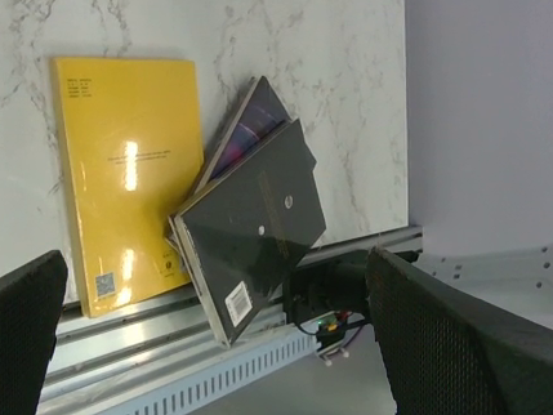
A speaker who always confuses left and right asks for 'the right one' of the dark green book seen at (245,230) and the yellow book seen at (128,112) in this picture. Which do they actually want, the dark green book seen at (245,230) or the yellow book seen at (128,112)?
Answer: the yellow book
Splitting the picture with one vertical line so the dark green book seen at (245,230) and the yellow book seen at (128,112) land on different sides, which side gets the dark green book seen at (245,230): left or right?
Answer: right
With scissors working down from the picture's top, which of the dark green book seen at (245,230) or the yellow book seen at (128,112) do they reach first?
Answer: the yellow book
